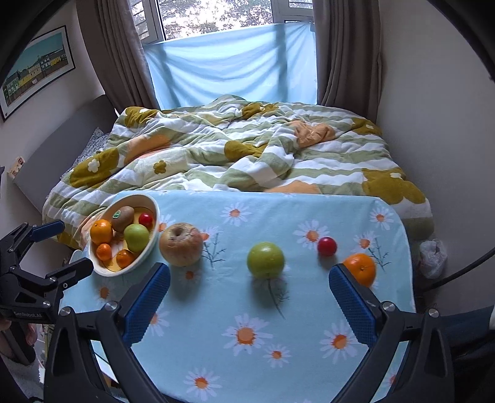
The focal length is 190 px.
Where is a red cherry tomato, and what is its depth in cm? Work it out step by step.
Position in the image: (327, 246)
Endpoints: (327, 236), (327, 256)
Span in pixels = 256 - 236 = 20 px
Real span: about 3.0 cm
Distance from the camera = focal length * real span / span in pixels = 190 * 3.0 / 20 = 28.5 cm
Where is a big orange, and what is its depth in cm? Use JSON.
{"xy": [359, 265], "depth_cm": 22.2}
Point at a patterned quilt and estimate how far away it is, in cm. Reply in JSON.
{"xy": [232, 143], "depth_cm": 74.6}
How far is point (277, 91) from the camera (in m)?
1.241
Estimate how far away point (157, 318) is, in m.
0.245
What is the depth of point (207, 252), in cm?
31.4
